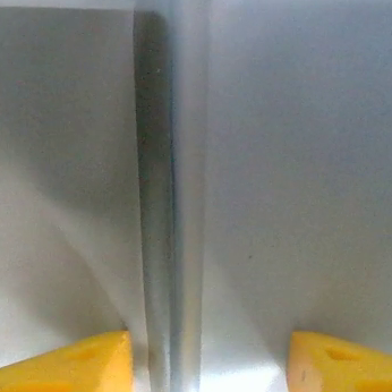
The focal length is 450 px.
- end effector approach offset of the sleeve @ column 168, row 193: 0.7 centimetres.
- wrist-cam TCP alignment to the sleeve @ column 168, row 193: 0.9 centimetres left, 3.4 centimetres up.
